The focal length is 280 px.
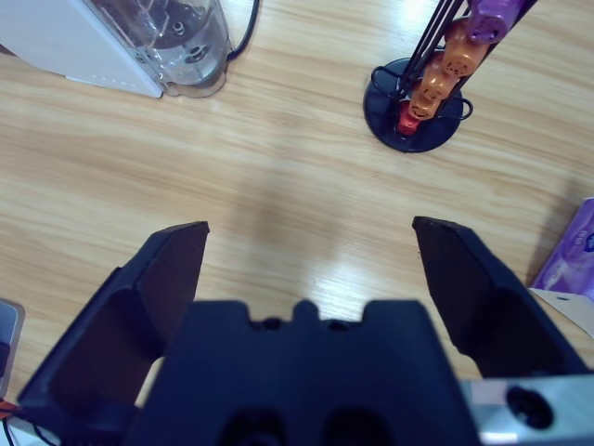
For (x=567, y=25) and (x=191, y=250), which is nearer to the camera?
(x=191, y=250)

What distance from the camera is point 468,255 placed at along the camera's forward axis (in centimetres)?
8.3

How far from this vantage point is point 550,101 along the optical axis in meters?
0.321

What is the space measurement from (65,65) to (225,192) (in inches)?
8.82

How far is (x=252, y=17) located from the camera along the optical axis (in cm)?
32.5

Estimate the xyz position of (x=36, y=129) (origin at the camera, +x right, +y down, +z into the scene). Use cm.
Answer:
(-32.2, -12.8, 32.1)

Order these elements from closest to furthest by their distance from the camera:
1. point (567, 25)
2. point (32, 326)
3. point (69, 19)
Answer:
point (69, 19), point (32, 326), point (567, 25)

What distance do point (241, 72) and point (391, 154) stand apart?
0.657 feet

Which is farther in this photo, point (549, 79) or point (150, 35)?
point (549, 79)

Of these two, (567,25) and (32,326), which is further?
(567,25)

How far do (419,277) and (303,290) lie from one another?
12.9 cm

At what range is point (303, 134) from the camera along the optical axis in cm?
31.9

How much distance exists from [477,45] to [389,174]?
0.146 metres

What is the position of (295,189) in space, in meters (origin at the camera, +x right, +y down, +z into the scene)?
(-0.011, -0.054, 0.314)

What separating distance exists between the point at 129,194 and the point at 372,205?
0.277 m

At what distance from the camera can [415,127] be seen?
0.927 ft

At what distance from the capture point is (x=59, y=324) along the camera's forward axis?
0.993 feet

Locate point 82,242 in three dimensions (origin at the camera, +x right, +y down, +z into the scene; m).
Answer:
(-0.253, 0.007, 0.310)

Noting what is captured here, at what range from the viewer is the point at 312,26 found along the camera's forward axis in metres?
0.329

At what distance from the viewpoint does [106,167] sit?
31.7cm

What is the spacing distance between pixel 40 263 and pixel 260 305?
257mm

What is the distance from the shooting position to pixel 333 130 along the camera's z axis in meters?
0.319

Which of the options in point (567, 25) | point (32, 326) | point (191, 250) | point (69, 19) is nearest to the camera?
point (191, 250)
